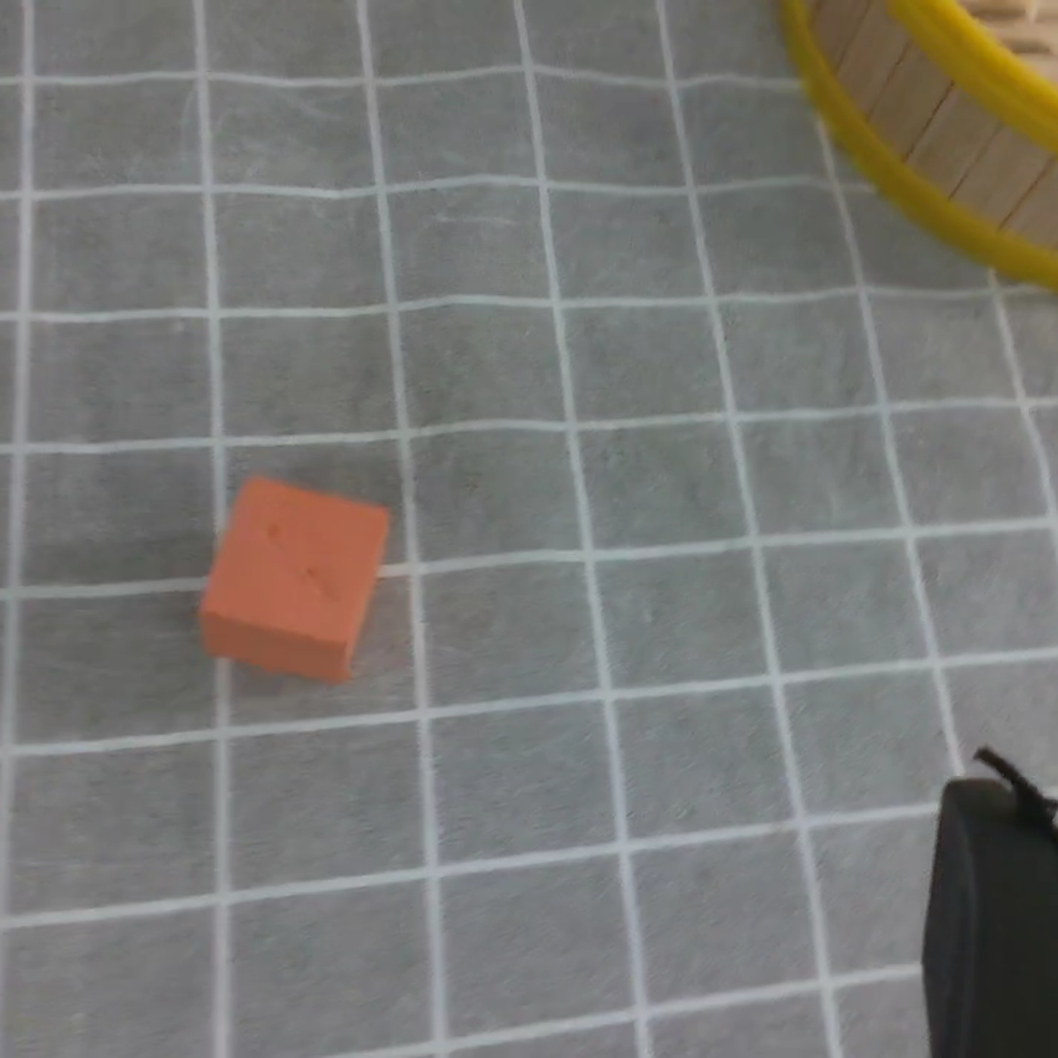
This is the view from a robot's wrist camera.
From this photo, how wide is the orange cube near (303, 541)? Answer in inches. The breadth of the orange cube near (303, 541) is about 1.4 inches.
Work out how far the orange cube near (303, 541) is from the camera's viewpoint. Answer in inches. The distance from the camera to the orange cube near (303, 541) is 12.5 inches.
